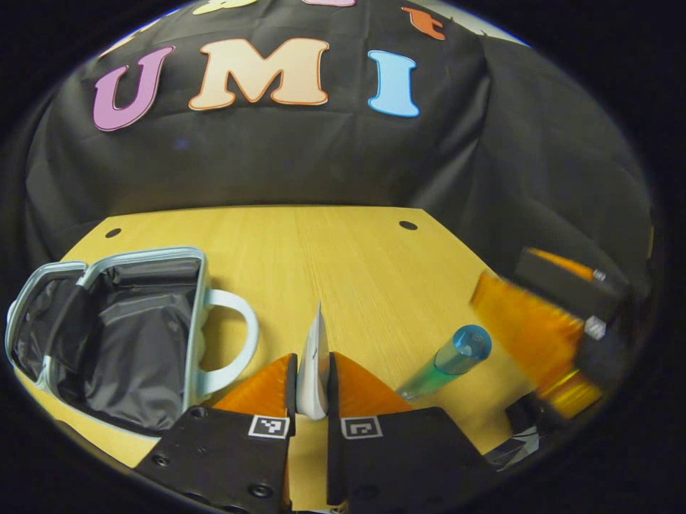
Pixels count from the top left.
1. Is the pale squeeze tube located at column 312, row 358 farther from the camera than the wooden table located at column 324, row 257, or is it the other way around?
the wooden table
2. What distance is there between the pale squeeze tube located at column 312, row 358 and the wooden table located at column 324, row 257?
roughly 35 cm
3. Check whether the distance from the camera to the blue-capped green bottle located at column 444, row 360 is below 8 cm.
no
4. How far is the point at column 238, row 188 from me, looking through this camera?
roughly 58 cm
